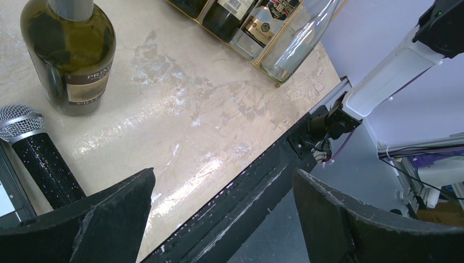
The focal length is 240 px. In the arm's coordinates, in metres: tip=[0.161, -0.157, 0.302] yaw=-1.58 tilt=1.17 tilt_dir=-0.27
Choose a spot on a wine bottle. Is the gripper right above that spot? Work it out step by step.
Wine bottle: pixel (67, 27)
Where the gripper would land: (134, 185)
Gap right in the image ≈ -0.103 m
Gap up in the image ≈ 0.116 m
Image right, in the arm's axes = (cos(yaw), sin(yaw)) = (cos(-1.58), sin(-1.58)) = (-0.009, -1.000)
Image up, in the arm's axes = (-sin(yaw), cos(yaw)) = (1.000, -0.009)
Move = gap right * image right + gap up * image up = -0.103 * (-0.009, -1.000) + 0.116 * (1.000, -0.009) = (0.117, 0.102) m
New position = tip + move = (0.161, -0.157) + (0.117, 0.102) = (0.278, -0.055) m
Length of the move = sqrt(0.117^2 + 0.102^2) = 0.155 m
Lined up (within 0.02 m)? 0.155 >= 0.02, so no
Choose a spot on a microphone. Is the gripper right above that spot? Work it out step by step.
Microphone: pixel (23, 132)
Where the gripper would land: (134, 185)
Gap right in the image ≈ -0.147 m
Gap up in the image ≈ 0.060 m
Image right, in the arm's axes = (cos(yaw), sin(yaw)) = (cos(-1.58), sin(-1.58)) = (-0.009, -1.000)
Image up, in the arm's axes = (-sin(yaw), cos(yaw)) = (1.000, -0.009)
Move = gap right * image right + gap up * image up = -0.147 * (-0.009, -1.000) + 0.060 * (1.000, -0.009) = (0.061, 0.146) m
New position = tip + move = (0.161, -0.157) + (0.061, 0.146) = (0.222, -0.011) m
Length of the move = sqrt(0.061^2 + 0.146^2) = 0.158 m
Lined up (within 0.02 m)? 0.158 >= 0.02, so no
